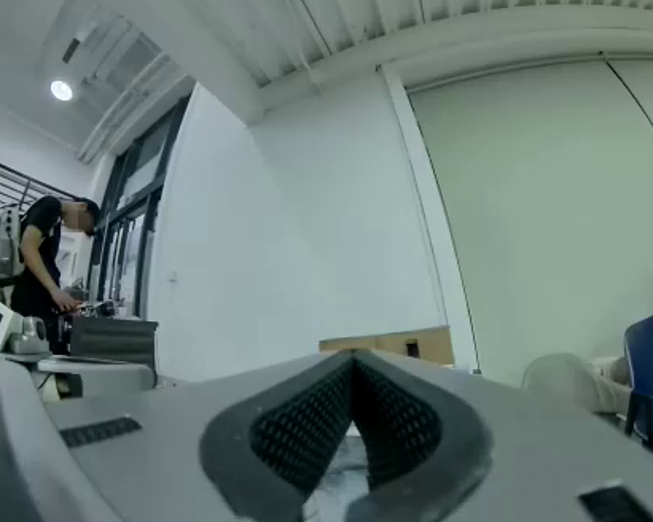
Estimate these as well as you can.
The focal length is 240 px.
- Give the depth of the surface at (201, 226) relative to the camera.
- 1791 millimetres.
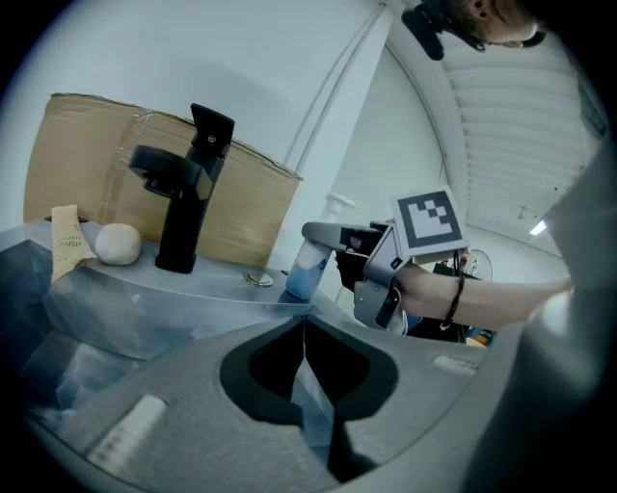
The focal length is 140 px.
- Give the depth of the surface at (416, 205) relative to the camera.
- 118 millimetres.
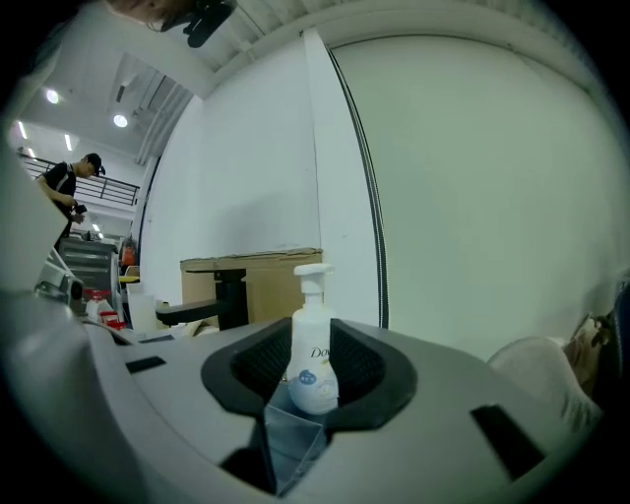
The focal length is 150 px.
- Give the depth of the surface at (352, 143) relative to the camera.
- 250 millimetres.
